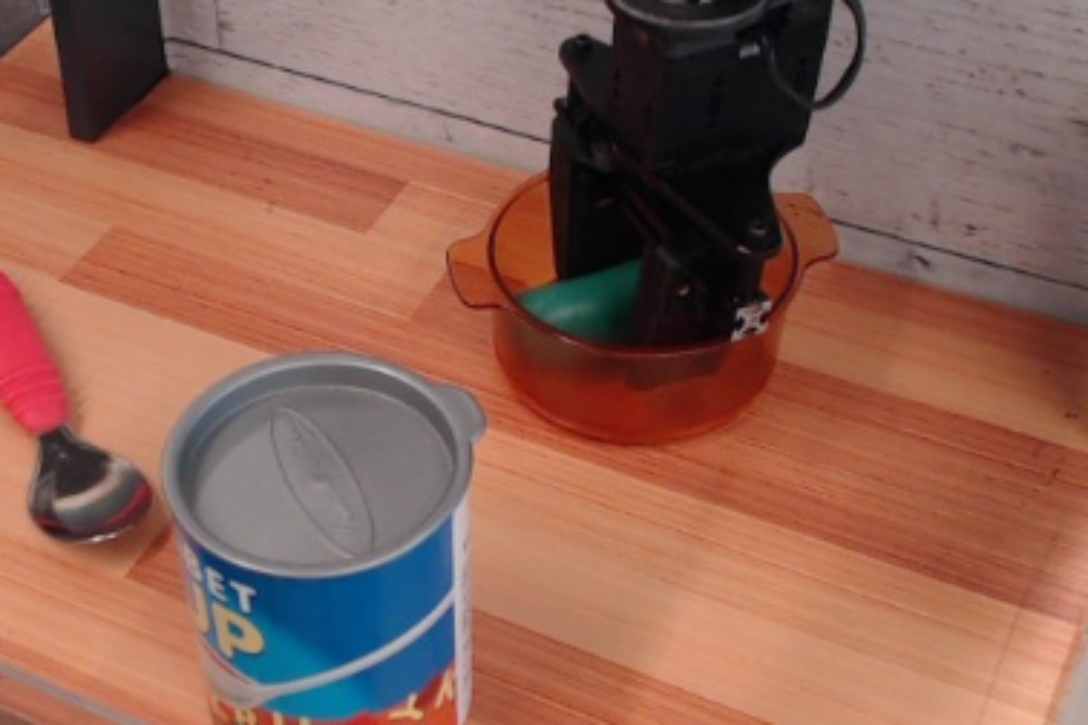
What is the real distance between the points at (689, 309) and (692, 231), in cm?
2.0
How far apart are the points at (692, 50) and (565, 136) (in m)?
0.066
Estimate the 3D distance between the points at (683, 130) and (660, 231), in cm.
3.3
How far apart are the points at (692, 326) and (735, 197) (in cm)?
4.5
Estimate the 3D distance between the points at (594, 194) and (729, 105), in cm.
6.1
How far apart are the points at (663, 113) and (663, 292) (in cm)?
4.5
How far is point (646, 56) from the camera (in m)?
0.426
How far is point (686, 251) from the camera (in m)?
0.439
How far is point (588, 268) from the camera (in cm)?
50.5
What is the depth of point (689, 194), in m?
0.432
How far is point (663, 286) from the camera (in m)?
0.443
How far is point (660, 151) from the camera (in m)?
0.435
